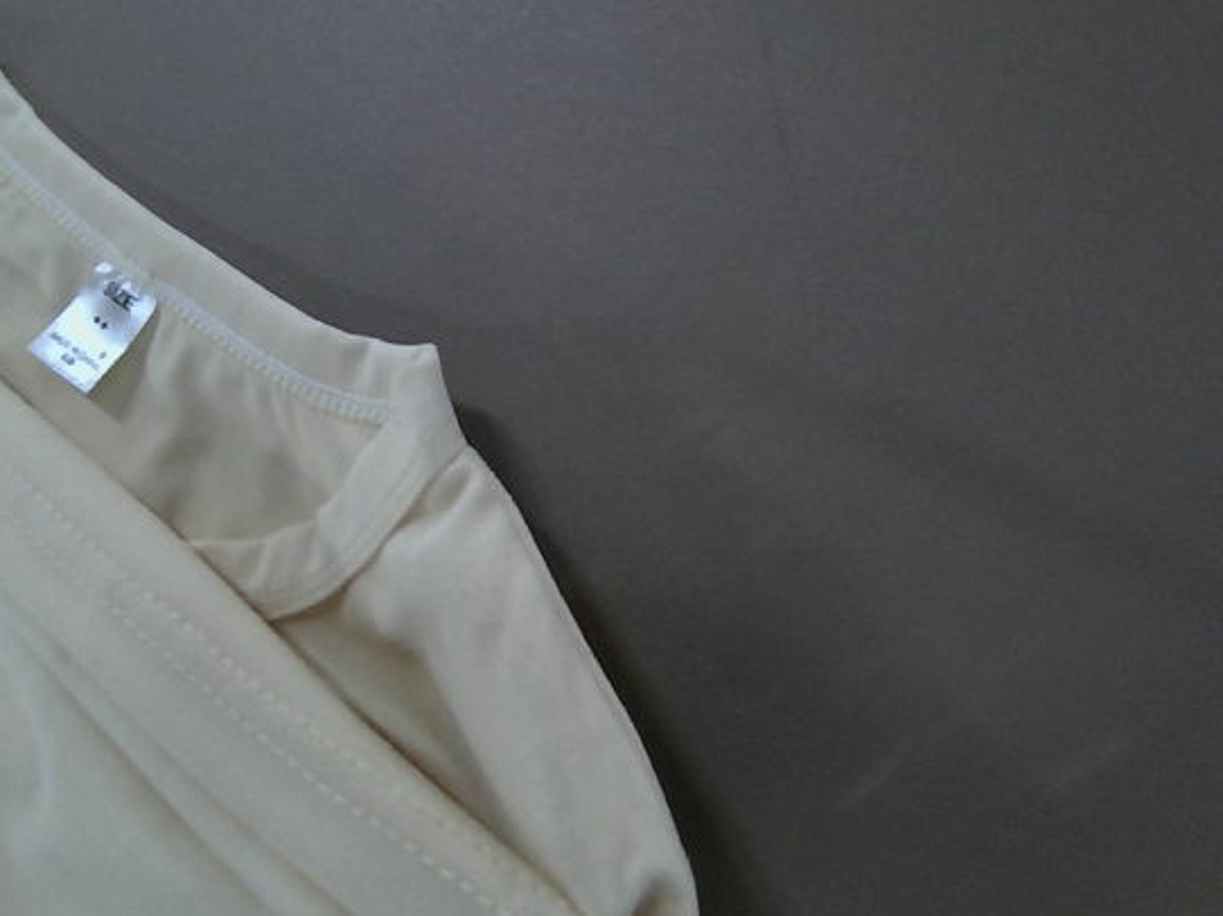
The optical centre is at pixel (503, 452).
Output the position of the small white neck label relative to the camera: x, y, z in mm, axes x forward, y right, z down.
Answer:
(230, -87, -30)
